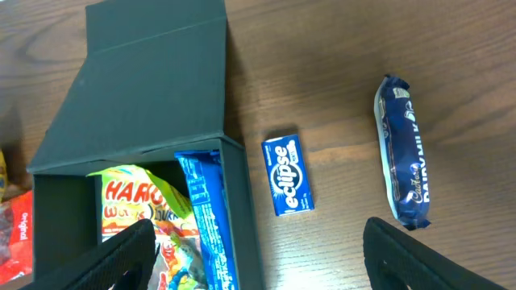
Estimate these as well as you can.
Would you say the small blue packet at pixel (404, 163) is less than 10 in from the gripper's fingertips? yes
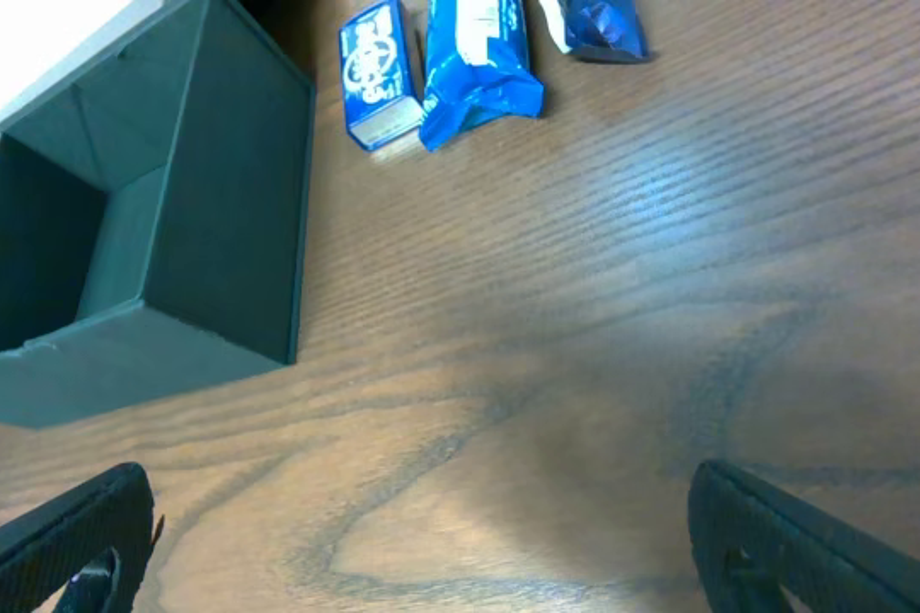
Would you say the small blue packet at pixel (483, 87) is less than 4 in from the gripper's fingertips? no
